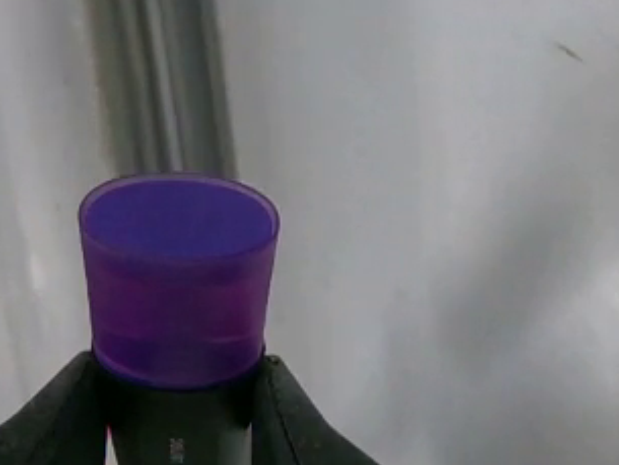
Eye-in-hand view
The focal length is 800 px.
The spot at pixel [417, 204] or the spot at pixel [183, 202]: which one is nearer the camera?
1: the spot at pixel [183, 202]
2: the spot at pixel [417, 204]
1
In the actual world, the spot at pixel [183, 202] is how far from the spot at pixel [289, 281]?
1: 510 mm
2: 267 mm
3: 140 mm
3
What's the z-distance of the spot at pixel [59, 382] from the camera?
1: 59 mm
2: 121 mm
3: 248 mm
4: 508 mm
2
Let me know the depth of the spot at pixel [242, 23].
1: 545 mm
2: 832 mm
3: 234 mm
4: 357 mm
3
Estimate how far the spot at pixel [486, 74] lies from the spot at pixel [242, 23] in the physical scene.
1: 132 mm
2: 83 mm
2
